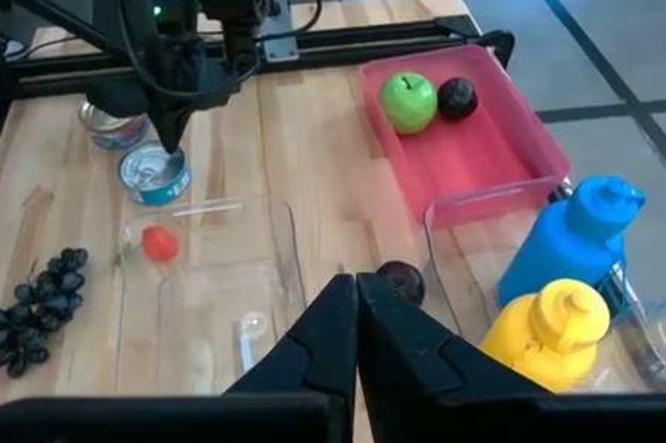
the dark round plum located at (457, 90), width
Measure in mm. 49 millimeters
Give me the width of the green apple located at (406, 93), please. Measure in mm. 73 millimeters
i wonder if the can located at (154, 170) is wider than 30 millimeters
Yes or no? yes
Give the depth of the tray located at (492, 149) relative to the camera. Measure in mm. 659 millimeters
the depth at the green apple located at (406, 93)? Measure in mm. 625 millimeters
